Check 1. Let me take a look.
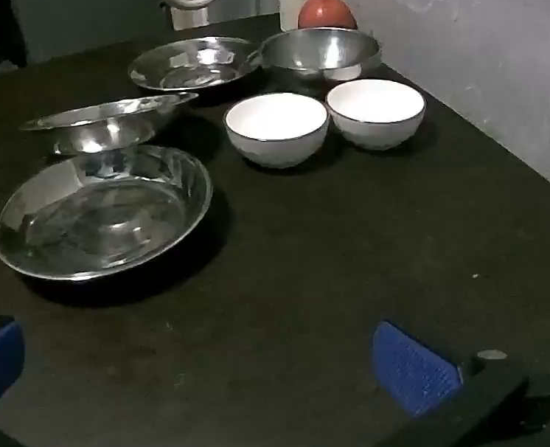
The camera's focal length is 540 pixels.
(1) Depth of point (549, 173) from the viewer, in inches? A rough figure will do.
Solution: That's 17 inches.
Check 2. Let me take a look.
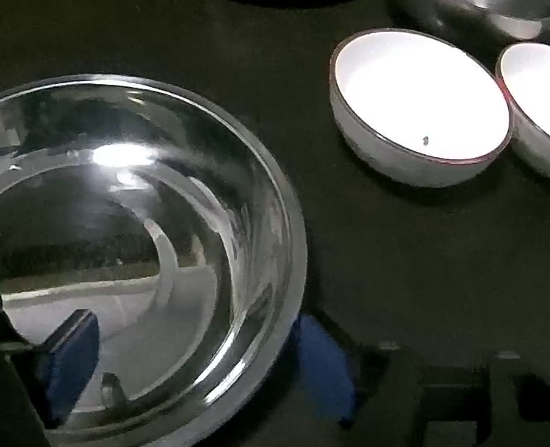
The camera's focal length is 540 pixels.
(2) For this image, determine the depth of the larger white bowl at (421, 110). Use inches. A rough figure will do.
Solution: Close to 11 inches.
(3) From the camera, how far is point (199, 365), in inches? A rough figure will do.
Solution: Somewhere near 7 inches.
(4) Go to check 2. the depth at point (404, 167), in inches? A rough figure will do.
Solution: 9 inches.
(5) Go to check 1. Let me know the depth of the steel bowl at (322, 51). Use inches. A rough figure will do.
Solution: It's about 23 inches away.
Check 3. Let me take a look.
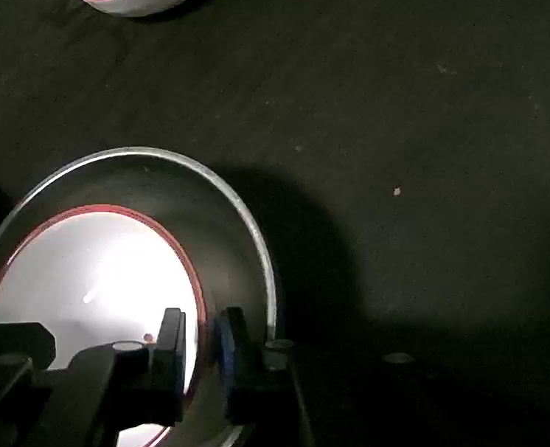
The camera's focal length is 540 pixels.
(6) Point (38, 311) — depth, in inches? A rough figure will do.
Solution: Around 7 inches.
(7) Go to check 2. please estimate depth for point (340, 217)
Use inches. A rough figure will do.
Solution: It's 9 inches away.
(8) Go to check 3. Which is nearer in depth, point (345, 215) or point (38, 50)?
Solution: Point (345, 215), I think.
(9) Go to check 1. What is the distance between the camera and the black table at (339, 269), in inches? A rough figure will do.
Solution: The black table at (339, 269) sits about 14 inches away.
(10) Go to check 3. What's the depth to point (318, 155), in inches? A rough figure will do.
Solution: 9 inches, roughly.
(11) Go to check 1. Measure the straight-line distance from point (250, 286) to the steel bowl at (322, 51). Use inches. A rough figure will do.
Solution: Just about 13 inches.
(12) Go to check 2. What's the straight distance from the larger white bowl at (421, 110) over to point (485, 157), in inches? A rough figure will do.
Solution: I get 2 inches.
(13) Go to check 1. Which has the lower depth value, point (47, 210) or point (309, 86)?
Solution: Looks like point (47, 210).
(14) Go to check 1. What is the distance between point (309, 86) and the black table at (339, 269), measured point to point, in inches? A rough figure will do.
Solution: Estimated: 9 inches.
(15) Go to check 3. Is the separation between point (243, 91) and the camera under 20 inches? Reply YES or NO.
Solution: YES
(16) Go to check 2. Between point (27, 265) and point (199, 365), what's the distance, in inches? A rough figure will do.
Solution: Somewhere around 3 inches.
